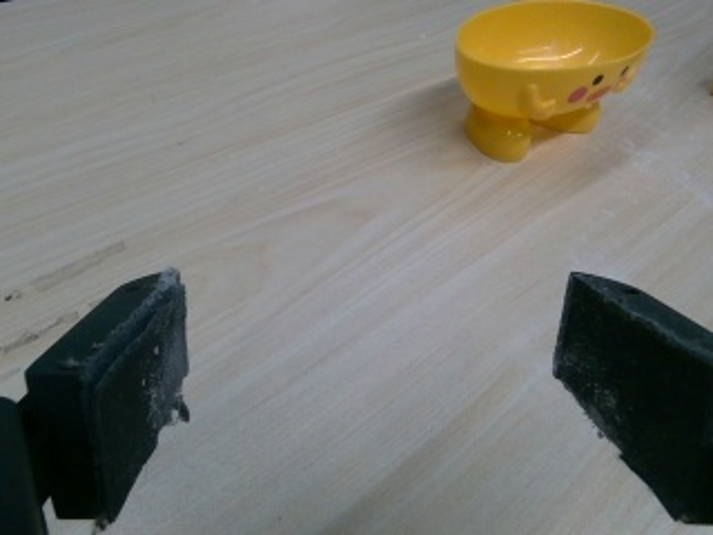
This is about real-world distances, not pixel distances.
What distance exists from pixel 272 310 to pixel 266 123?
138mm

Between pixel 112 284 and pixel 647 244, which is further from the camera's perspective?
pixel 647 244

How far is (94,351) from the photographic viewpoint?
0.065m

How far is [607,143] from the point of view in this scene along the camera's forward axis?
303 mm

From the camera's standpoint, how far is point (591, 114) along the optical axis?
300 millimetres

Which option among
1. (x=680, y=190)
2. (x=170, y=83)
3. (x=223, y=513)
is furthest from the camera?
(x=170, y=83)

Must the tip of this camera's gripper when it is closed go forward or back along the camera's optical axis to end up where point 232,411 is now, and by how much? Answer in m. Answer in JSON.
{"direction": "forward", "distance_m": 0.058}

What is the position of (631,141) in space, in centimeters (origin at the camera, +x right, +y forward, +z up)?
(17.0, 30.7, 7.8)

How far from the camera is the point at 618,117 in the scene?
1.063 ft

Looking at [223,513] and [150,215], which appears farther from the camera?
[150,215]

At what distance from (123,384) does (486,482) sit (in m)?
0.135

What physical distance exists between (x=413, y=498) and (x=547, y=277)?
0.394 feet

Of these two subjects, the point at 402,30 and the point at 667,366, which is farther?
the point at 402,30

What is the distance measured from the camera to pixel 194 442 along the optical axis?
0.163 metres

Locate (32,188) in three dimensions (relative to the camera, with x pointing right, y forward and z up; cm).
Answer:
(-16.5, 23.6, 4.0)

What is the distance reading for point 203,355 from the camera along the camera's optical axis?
185mm

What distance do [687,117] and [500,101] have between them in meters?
0.173

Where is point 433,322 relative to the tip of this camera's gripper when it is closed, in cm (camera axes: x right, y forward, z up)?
(2.9, 9.1, -1.5)

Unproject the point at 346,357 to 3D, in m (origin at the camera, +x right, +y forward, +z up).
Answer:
(-0.004, 0.190, -0.035)

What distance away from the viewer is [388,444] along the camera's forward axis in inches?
6.68

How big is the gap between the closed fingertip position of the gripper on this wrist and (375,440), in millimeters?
78

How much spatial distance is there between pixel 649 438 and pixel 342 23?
386 millimetres

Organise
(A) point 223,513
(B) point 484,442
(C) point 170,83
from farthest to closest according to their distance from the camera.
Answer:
(C) point 170,83 → (B) point 484,442 → (A) point 223,513

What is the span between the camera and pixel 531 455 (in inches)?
6.77

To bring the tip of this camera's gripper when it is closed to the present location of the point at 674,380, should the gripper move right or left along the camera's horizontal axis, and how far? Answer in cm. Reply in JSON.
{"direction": "right", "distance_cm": 4.3}

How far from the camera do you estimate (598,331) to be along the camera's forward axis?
8.7 cm

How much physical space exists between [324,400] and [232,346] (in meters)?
0.042
